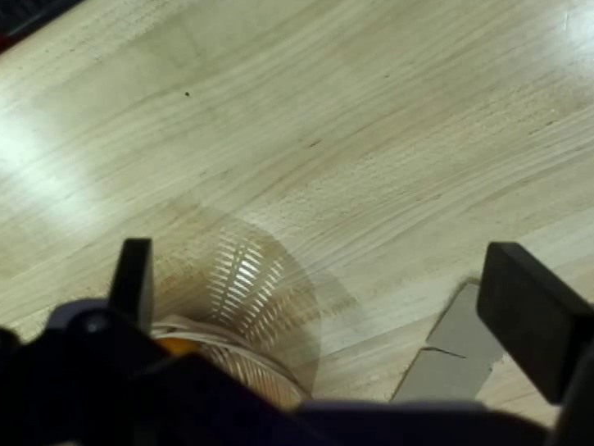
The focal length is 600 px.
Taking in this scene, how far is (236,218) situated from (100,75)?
0.101m

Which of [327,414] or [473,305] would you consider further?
[473,305]

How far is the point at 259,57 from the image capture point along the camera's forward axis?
0.914 feet

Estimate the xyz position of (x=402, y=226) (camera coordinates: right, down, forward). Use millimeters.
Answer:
(54, 2, 326)

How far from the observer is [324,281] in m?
0.340

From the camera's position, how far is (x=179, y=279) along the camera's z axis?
33.4cm

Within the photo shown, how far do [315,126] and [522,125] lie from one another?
9.7 centimetres

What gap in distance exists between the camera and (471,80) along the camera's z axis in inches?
11.45

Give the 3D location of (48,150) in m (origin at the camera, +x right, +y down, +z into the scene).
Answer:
(-0.127, -0.037, 0.293)

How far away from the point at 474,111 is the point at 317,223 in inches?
3.68

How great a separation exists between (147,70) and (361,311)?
17.8 cm

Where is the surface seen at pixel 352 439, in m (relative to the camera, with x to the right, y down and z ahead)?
(0.008, 0.031, 0.089)

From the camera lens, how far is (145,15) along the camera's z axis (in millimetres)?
265

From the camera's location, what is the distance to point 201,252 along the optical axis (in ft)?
1.072

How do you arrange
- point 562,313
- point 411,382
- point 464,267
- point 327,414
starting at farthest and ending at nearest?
point 411,382 → point 464,267 → point 562,313 → point 327,414

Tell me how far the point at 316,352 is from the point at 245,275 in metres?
0.067

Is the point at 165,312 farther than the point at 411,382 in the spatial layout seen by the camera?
No

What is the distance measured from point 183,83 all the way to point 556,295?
0.649 feet

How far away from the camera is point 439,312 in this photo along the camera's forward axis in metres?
0.353

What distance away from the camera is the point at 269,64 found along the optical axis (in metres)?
0.281

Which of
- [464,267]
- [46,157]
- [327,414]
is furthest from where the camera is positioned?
[464,267]

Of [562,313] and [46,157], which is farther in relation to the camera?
[46,157]

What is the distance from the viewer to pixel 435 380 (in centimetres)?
37.2
